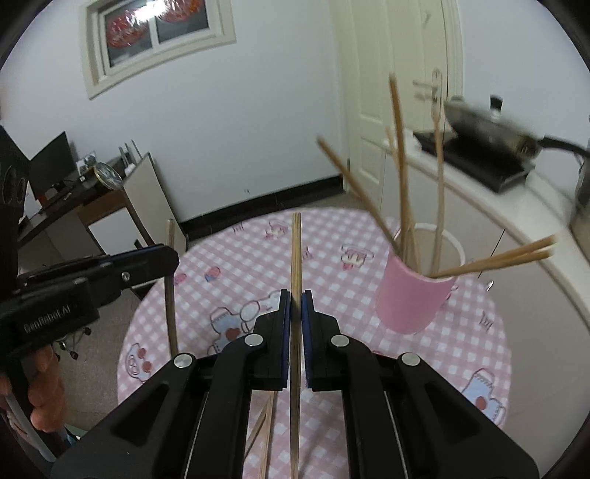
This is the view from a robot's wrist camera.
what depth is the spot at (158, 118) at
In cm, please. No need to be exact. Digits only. 110
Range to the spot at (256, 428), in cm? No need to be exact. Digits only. 17
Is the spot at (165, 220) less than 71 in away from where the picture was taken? yep
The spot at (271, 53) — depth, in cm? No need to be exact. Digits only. 108
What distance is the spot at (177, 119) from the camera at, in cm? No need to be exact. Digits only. 116
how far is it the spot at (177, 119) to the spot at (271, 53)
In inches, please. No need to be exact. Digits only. 29
